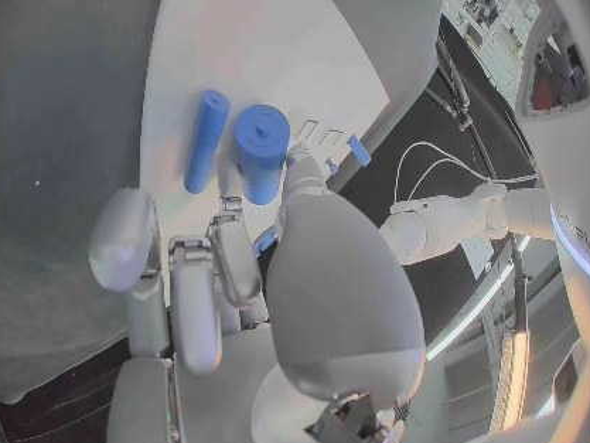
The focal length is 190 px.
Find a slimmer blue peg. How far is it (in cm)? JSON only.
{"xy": [204, 140], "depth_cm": 8.5}
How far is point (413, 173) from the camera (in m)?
0.624
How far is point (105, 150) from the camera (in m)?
0.066
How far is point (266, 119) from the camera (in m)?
0.107
